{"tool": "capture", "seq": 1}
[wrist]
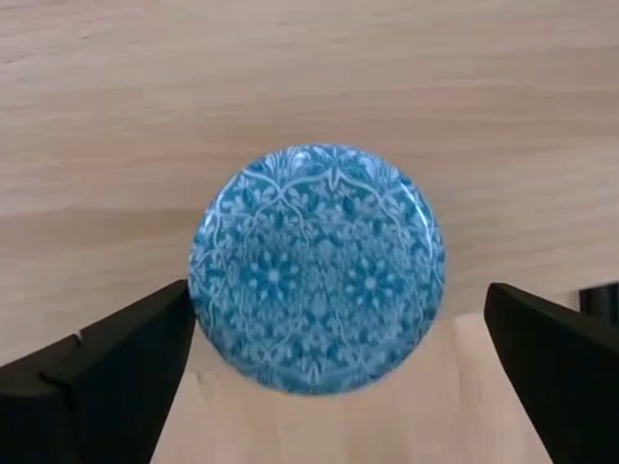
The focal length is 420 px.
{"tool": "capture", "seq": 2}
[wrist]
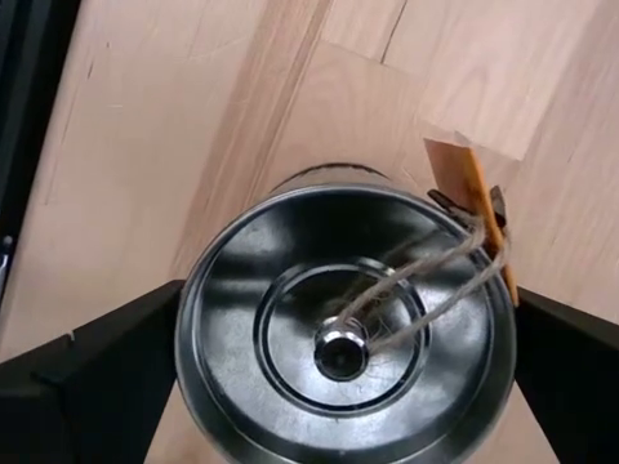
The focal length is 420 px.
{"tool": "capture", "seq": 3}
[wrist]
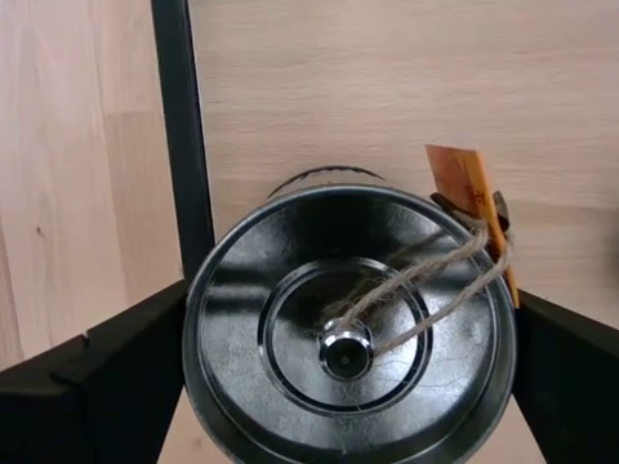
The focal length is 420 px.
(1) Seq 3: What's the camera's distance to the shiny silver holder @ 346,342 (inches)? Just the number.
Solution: 3.3
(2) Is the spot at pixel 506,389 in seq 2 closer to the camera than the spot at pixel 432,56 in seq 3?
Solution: Yes
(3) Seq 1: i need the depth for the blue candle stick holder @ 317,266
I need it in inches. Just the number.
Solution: 3.8
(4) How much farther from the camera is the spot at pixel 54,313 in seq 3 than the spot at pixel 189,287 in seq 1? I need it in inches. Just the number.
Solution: 9.5
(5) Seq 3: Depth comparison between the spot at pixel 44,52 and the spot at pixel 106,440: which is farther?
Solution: spot at pixel 44,52
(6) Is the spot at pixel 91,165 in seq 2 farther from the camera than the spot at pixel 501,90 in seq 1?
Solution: Yes
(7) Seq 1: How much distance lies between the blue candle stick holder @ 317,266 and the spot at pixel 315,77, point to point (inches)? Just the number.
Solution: 2.6
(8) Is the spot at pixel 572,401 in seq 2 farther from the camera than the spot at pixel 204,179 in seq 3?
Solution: No
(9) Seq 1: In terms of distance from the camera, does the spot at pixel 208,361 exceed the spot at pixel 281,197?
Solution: Yes
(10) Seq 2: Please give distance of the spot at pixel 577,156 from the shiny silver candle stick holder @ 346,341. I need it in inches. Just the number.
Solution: 5.4
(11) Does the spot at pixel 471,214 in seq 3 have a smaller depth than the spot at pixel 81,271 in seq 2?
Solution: Yes
